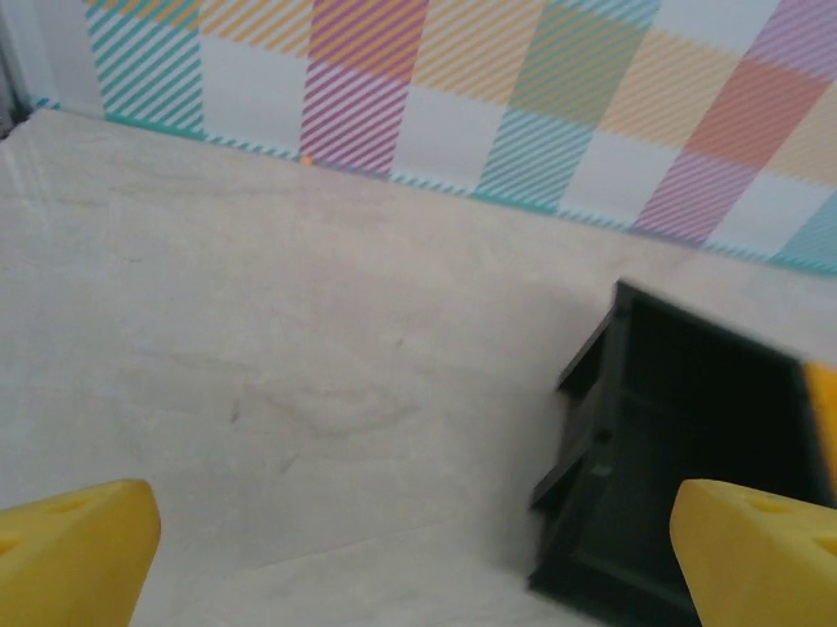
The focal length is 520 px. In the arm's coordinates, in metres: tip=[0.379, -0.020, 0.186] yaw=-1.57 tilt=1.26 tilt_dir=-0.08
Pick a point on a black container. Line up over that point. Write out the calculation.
Black container: at (682, 399)
Spot straight below the gripper: below the image
Gap right in the image ≈ 0.227 m
Gap up in the image ≈ 0.166 m
Image right, in the arm's axes = (cos(yaw), sin(yaw)) = (cos(-1.57), sin(-1.57)) = (0.001, -1.000)
Image up, in the arm's axes = (-sin(yaw), cos(yaw)) = (1.000, 0.001)
Move = gap right × image right + gap up × image up = 0.227 × (0.001, -1.000) + 0.166 × (1.000, 0.001) = (0.166, -0.227) m
Goal = tip + move = (0.379, -0.020) + (0.166, -0.227) = (0.545, -0.247) m
Distance to move = √(0.166² + (-0.227)²) = 0.281 m
Lined up to begin with (within 0.02 m)? 0.281 ≥ 0.02, so no
